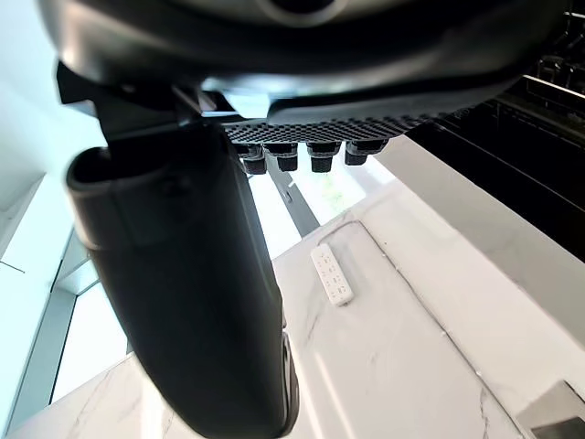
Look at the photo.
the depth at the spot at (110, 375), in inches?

40.0 inches

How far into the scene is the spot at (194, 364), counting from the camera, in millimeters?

52 millimeters

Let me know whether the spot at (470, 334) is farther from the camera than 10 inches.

yes

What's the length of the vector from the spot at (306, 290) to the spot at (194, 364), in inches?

33.8 inches

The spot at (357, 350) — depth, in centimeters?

71.9 centimeters

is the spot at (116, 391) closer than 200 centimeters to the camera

yes

